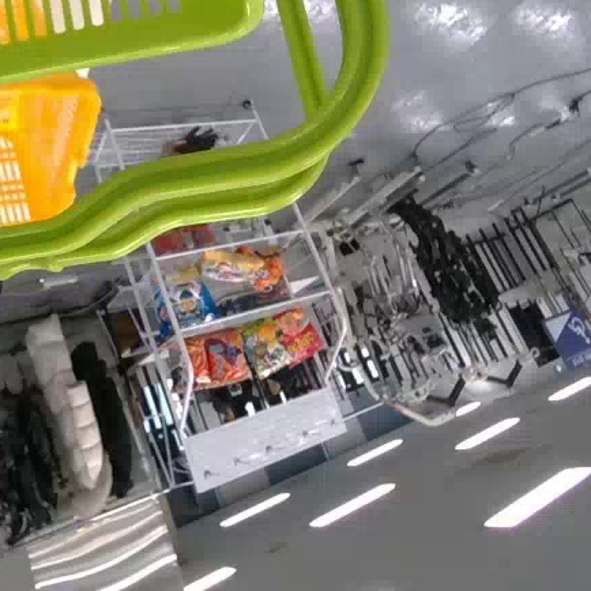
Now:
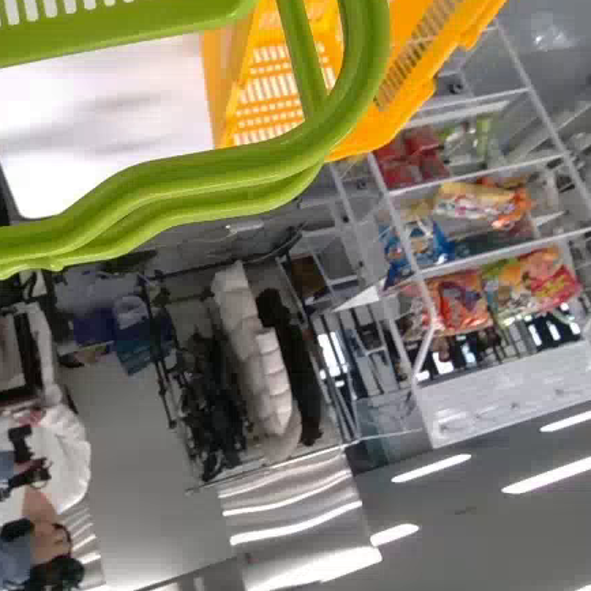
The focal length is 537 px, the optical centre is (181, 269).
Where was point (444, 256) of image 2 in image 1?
[210, 315]
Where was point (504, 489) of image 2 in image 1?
[312, 523]
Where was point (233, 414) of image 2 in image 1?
[42, 471]
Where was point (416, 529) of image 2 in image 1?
[233, 571]
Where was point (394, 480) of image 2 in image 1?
[222, 524]
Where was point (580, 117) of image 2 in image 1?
[343, 197]
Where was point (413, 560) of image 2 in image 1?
out of view
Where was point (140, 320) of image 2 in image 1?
out of view
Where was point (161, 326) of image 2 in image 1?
out of view
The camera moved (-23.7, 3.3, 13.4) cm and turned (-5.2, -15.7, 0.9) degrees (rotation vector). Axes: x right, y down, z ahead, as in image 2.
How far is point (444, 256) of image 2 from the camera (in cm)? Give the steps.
Match in image 1: (210, 315)
Lens distortion: small
With the camera's turn undone = (210, 315) rotated by (5.2, 15.7, -0.9) degrees = (364, 265)
Disparity in x = 364 - 444 = -80 px
Pixels from centre = 364 - 181 = 183 px
Depth = (focal length * move right - pixels from centre * move ahead) / disparity = (537 * (-23.7) - 183 * 13.4) / (-80) = (-12726.9 - 2452.2) / (-80) = -15179.1 / (-80) = 189.7 cm
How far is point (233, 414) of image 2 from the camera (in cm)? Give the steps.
Match in image 1: (42, 471)
Lens distortion: small
With the camera's turn undone = (42, 471) rotated by (5.2, 15.7, -0.9) degrees = (197, 413)
Disparity in x = 197 - 233 = -36 px
Pixels from centre = 197 - 181 = 16 px
Depth = (focal length * move right - pixels from centre * move ahead) / disparity = (537 * (-23.7) - 16 * 13.4) / (-36) = (-12726.9 - 214.4) / (-36) = -12941.3 / (-36) = 359.5 cm
